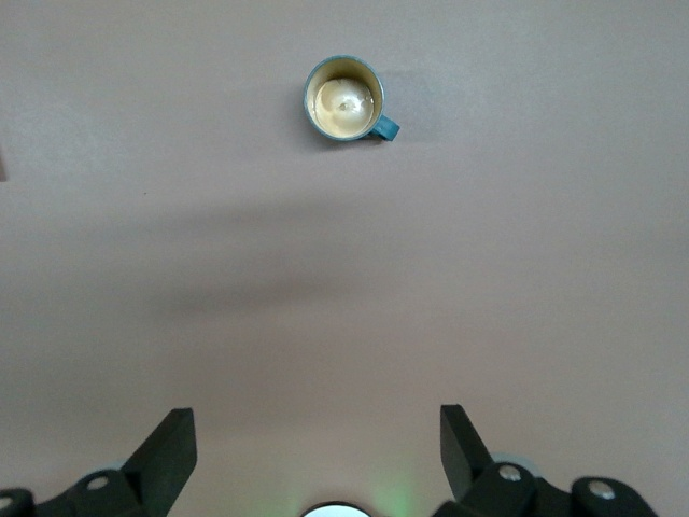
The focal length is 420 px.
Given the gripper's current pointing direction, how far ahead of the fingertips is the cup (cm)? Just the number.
36.8

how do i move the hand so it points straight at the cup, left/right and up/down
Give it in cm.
right 0.9; up 22.4

